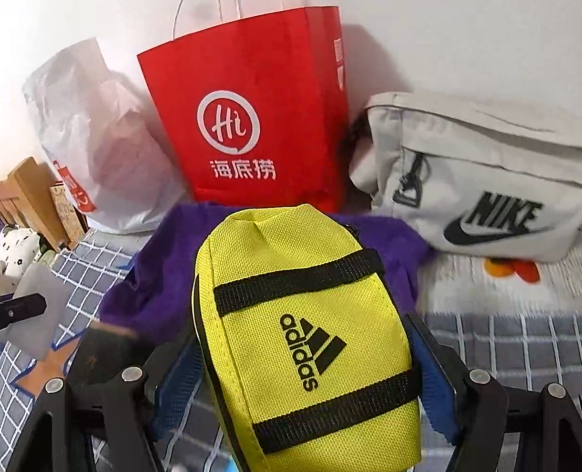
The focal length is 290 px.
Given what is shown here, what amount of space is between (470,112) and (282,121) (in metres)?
0.199

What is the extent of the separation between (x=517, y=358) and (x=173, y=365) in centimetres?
30.5

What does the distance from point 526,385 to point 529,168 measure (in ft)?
0.732

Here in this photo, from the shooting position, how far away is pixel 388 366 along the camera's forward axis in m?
0.087

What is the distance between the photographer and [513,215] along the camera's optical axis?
25.0 centimetres

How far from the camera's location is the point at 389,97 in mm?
268

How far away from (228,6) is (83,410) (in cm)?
45.2

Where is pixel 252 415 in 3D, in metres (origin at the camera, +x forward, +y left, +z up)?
(0.077, 0.012, -0.055)

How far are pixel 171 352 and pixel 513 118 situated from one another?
0.355 meters

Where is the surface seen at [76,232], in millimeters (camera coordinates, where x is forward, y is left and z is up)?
(764, 694, 13)

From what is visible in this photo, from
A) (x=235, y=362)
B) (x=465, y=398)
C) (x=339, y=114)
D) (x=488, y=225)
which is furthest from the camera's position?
(x=339, y=114)

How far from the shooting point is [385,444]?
76mm

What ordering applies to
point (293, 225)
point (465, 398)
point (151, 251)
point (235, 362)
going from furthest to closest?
point (151, 251)
point (293, 225)
point (235, 362)
point (465, 398)

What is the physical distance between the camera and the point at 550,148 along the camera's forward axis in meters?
0.213

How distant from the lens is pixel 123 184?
0.375 meters

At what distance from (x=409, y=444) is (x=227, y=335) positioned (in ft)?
0.243

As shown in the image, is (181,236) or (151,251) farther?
(181,236)

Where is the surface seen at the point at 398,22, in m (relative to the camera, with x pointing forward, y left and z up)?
(0.277, -0.130, 0.269)

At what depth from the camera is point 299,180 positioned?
34.6 cm

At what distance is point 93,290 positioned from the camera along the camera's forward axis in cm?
37.8

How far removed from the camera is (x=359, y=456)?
0.074 meters

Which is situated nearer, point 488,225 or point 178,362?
point 178,362

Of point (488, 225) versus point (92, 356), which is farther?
point (488, 225)
